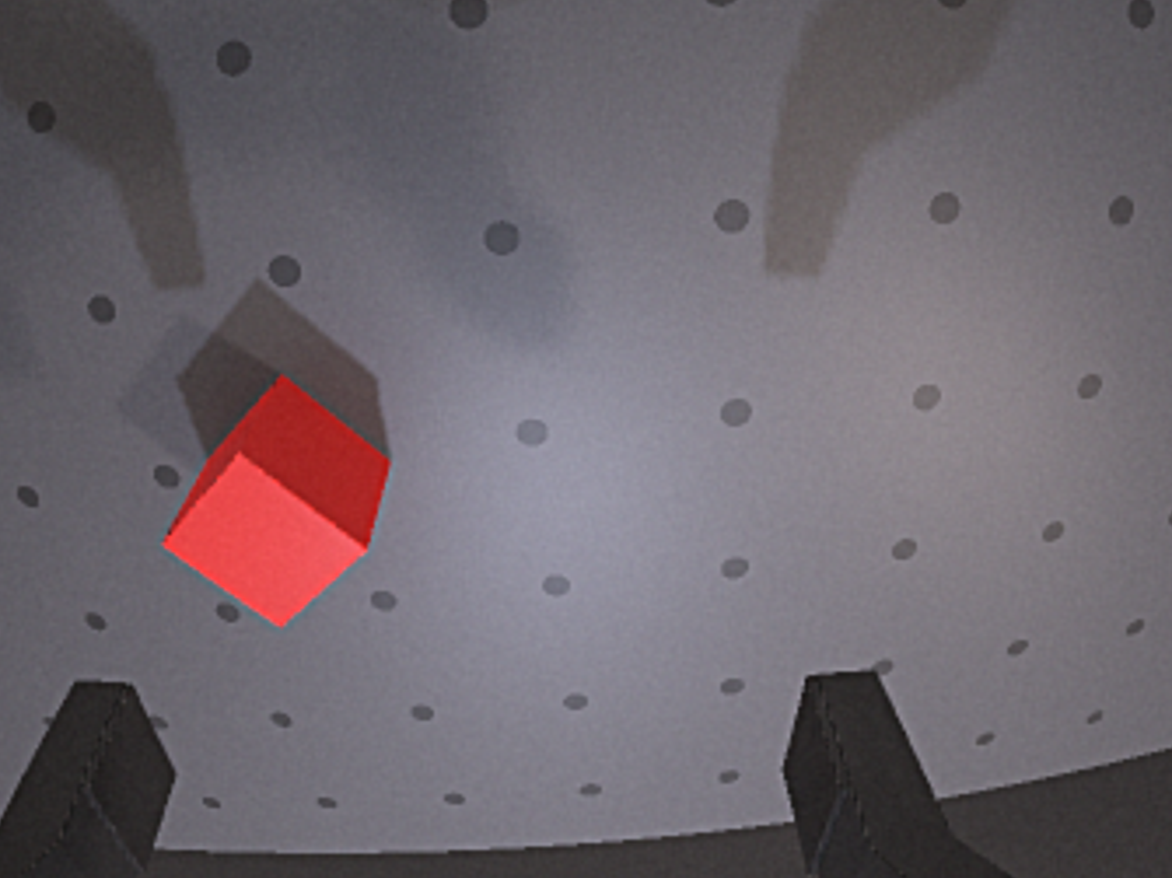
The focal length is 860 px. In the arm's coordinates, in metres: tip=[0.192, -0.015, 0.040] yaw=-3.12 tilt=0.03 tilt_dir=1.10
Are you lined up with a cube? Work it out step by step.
Cube: pixel (281, 505)
Spot straight below the gripper: (490, 459)
Gap right in the picture ≈ -0.035 m
Gap up in the picture ≈ 0.011 m, after correcting for the viewing angle (in raw pixels, the point is below the landing spot)
Picture right, in the arm's axes = (cos(yaw), sin(yaw)) = (cos(-3.12), sin(-3.12)) = (-1.000, -0.022)
Picture up, in the arm's axes = (-sin(yaw), cos(yaw)) = (0.022, -1.000)
Move = gap right * picture right + gap up * picture up = -0.035 * (-1.000, -0.022) + 0.011 * (0.022, -1.000) = (0.035, -0.010) m
Goal = tip + move = (0.192, -0.015) + (0.035, -0.010) = (0.227, -0.025) m
Length of the move = sqrt(0.035^2 + (-0.010)^2) = 0.036 m
Lined up (within 0.02 m)? 0.036 >= 0.02, so no
